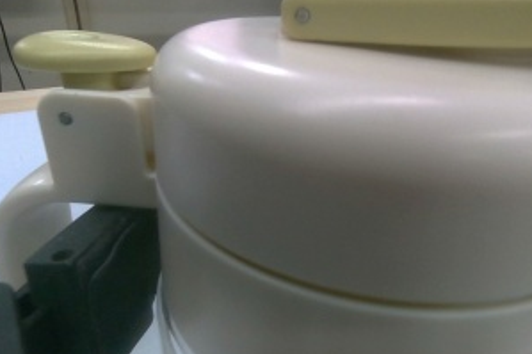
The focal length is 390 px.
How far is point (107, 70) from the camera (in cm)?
6.4
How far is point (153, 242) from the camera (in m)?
0.077
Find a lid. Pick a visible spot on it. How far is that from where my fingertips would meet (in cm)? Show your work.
Where the fingertips would meet: at (344, 185), depth ≈ 11.2 cm
Lid: at (395, 191), depth ≈ 4.3 cm
Ahead = object depth - fingertip depth = 4.3 - 11.2 = -6.9 cm
Right of the fingertips ≈ -0.1 cm
Down from the fingertips ≈ -0.3 cm
Straight-line distance = sqrt(ahead^2 + right^2 + down^2) = sqrt((-6.9)^2 + (-0.1)^2 + (-0.3)^2) = 6.9 cm
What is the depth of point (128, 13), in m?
1.311
